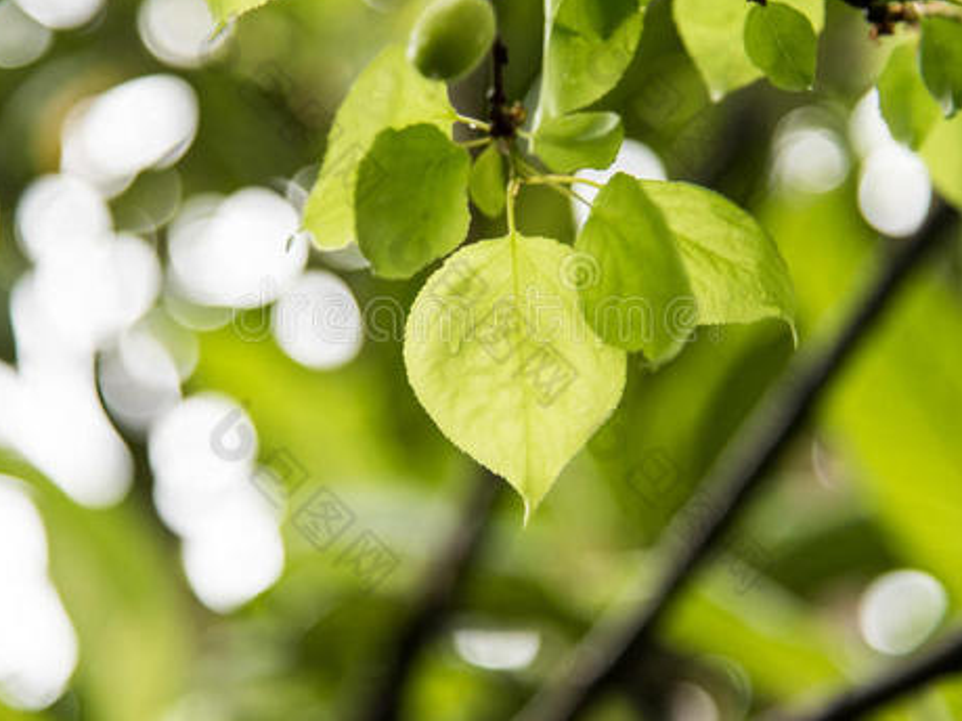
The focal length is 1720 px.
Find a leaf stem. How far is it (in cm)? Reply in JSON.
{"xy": [560, 181], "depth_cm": 37.9}
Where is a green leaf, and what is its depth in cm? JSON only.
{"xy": [512, 359], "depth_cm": 37.6}
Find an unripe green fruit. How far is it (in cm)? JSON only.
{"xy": [451, 36], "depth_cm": 34.4}
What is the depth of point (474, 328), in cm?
37.8
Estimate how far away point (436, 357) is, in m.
0.374
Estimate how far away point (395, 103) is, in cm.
38.9
